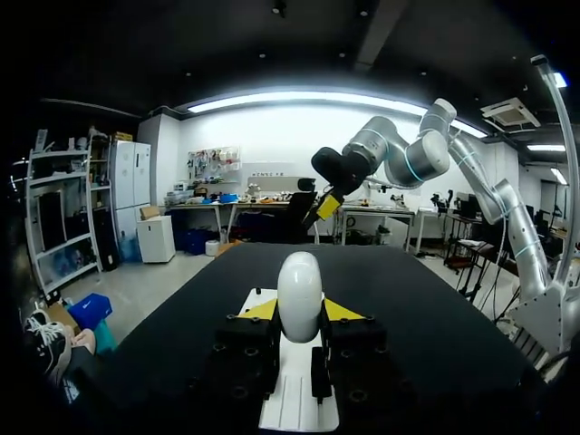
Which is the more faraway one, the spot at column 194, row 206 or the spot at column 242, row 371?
the spot at column 194, row 206
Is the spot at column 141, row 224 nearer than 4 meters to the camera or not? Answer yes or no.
yes
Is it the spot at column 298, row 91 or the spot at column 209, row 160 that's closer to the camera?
the spot at column 298, row 91
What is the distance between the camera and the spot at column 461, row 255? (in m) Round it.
2.5 meters
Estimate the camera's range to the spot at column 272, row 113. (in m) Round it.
2.9 meters
